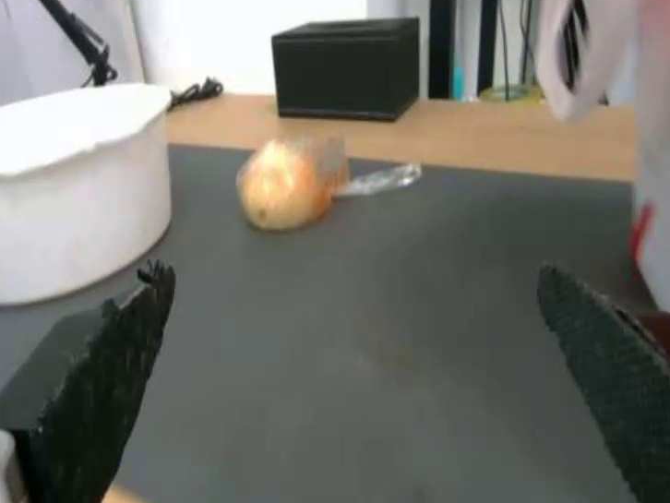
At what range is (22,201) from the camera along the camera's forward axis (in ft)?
1.068

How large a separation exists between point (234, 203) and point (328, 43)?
272mm

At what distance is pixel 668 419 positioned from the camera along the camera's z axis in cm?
8.0

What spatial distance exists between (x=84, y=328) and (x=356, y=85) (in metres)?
0.614

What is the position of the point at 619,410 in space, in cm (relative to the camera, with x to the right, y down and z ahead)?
(6.0, 2.5, 9.3)

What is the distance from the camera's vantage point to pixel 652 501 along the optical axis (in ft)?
0.275

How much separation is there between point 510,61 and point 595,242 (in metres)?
1.542

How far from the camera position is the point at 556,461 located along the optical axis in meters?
0.221

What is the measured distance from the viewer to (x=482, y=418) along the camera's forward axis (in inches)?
9.69

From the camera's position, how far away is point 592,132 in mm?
557

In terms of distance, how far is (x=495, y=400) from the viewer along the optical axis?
254 mm

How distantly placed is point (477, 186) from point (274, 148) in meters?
0.209

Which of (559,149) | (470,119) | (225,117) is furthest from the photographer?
(225,117)

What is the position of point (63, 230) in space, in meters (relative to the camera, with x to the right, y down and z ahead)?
(-0.212, -0.012, 0.345)

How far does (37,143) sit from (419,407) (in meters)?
0.471

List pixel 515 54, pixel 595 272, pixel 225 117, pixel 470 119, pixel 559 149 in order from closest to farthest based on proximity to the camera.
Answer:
pixel 595 272 → pixel 559 149 → pixel 470 119 → pixel 225 117 → pixel 515 54

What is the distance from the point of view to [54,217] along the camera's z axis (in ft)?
1.106

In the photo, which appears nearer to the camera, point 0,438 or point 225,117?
point 0,438

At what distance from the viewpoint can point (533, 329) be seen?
0.963 ft

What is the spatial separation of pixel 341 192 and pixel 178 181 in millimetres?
223

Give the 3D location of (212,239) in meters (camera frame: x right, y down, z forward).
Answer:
(-0.119, -0.009, 0.435)

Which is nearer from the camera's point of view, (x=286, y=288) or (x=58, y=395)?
(x=58, y=395)

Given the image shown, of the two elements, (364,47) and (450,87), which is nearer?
(364,47)
